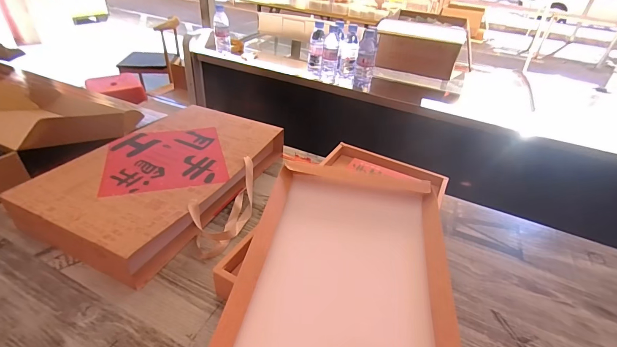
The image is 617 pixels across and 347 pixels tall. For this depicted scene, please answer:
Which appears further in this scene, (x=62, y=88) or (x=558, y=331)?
(x=62, y=88)

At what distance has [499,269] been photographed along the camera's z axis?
1.942ft

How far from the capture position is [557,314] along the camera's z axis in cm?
52.3

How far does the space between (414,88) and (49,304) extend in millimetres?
1262

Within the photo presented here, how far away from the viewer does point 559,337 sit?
0.491 metres

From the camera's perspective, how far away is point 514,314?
517 millimetres

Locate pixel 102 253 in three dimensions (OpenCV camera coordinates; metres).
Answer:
(-0.316, 0.123, 0.479)

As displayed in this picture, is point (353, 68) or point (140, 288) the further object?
point (353, 68)

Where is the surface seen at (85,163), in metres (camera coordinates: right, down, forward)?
(-0.473, -0.022, 0.663)

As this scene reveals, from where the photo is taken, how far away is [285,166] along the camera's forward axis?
60.3 cm

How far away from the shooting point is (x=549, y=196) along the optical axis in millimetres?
1096

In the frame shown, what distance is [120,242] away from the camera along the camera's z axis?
1.598ft

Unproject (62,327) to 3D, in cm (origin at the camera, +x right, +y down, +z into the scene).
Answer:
(-35.2, 22.1, 44.7)

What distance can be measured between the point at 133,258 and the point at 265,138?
1.354 feet

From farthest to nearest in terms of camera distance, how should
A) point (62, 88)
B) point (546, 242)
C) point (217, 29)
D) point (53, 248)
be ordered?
point (217, 29) → point (62, 88) → point (546, 242) → point (53, 248)

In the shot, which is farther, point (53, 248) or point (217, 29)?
point (217, 29)

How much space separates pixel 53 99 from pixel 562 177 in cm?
169.7

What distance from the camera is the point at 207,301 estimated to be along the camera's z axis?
0.497 m

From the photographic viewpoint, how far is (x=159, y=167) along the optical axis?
66.7 centimetres

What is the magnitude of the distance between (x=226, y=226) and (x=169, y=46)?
2251 millimetres

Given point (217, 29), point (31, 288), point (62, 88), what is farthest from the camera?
point (217, 29)

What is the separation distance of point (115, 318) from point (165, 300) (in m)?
0.068

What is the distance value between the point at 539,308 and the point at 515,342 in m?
0.093
